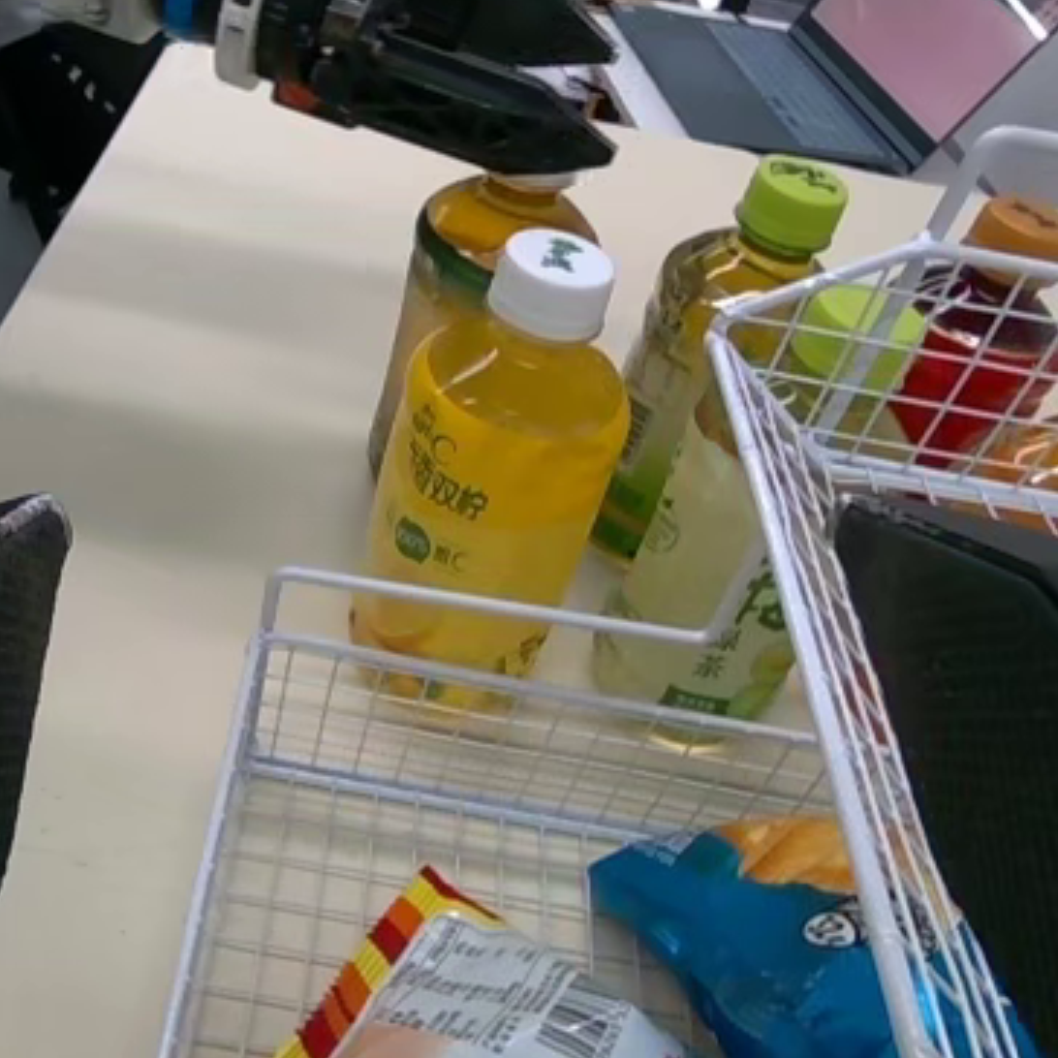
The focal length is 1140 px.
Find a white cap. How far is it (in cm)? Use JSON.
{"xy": [550, 289], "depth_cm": 28.3}
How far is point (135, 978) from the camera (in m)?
0.291
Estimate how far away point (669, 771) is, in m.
0.360
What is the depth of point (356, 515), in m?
0.434
